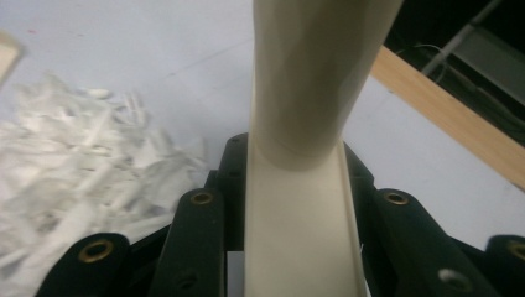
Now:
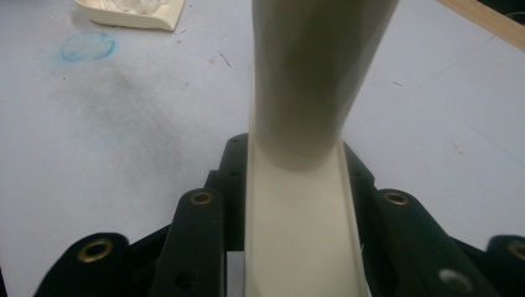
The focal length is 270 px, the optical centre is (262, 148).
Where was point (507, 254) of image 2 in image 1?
on the gripper
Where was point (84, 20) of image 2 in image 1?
out of view
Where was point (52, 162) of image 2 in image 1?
out of view
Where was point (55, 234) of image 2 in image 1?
out of view
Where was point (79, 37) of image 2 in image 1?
out of view
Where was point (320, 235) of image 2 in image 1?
moved
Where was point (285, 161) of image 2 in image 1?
moved
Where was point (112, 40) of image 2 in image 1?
out of view
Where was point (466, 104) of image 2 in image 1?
out of view
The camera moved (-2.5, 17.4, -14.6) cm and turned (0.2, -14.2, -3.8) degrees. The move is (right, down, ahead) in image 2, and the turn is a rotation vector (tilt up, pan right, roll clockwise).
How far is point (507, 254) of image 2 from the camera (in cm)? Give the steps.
Same point in image 1: it moves with the camera, so can't triangulate
Depth ≈ 5.7 cm
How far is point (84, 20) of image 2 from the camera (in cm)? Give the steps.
Same point in image 1: out of view, so can't triangulate
Depth ≈ 27.7 cm
